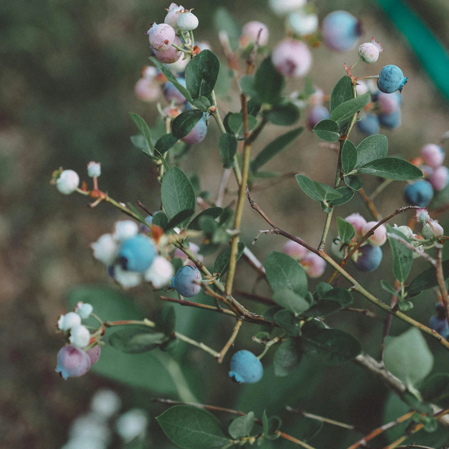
The actual distance between the ripe blue blueberry at (341, 31) and the unripe white blueberry at (105, 249) is close to 5 inches.
Of the unripe white blueberry at (105, 249) and the ripe blue blueberry at (341, 31), the lower depth value goes to the unripe white blueberry.
The estimated depth of the green leaf at (391, 169) from the camera is 9 inches.
A string stretched from the unripe pink blueberry at (291, 58) to pixel (327, 338) would measure 4 inches.
The scene depth at the unripe pink blueberry at (291, 58) is 7 inches.
Between pixel (294, 63) and pixel (327, 338), the greater distance from the camera belongs to pixel (327, 338).
